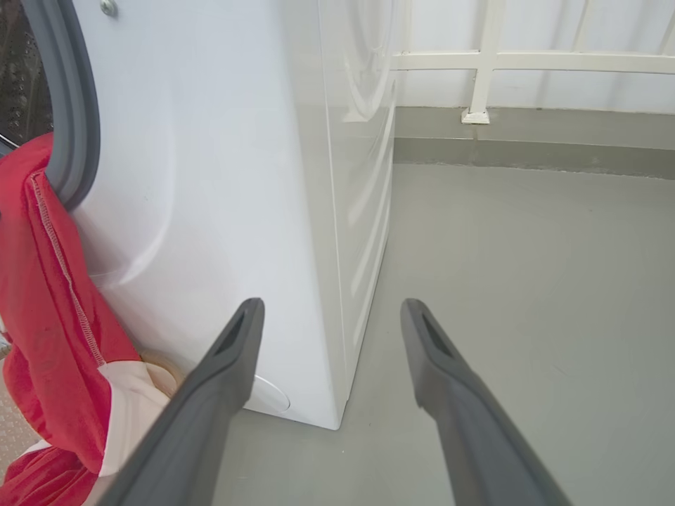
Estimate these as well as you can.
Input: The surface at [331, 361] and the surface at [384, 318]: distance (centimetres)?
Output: 23 cm
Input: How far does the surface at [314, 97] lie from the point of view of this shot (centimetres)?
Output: 18 cm
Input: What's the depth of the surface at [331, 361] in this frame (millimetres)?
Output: 299 mm
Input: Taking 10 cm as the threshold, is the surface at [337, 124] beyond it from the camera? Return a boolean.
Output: true
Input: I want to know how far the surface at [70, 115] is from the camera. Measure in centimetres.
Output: 20 cm
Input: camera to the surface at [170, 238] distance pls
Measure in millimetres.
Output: 234 mm
